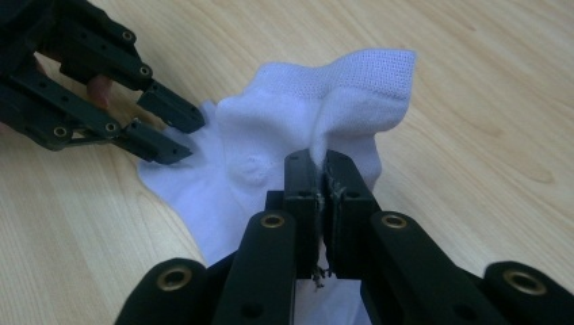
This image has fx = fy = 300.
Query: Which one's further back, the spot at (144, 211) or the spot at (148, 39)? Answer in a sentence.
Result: Of the spot at (144, 211) and the spot at (148, 39), the one farther from the camera is the spot at (148, 39).
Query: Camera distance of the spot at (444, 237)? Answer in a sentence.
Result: From the lens, the spot at (444, 237) is about 7.1 inches away.
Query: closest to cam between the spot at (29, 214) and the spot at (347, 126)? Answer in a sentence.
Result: Between the spot at (29, 214) and the spot at (347, 126), the lens is nearest to the spot at (347, 126).
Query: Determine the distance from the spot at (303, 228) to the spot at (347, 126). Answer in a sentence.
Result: A string stretched from the spot at (303, 228) to the spot at (347, 126) would measure 1.6 inches.
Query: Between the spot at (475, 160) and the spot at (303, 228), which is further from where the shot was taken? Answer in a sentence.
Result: Of the pair the spot at (303, 228) and the spot at (475, 160), the one farther out is the spot at (475, 160).
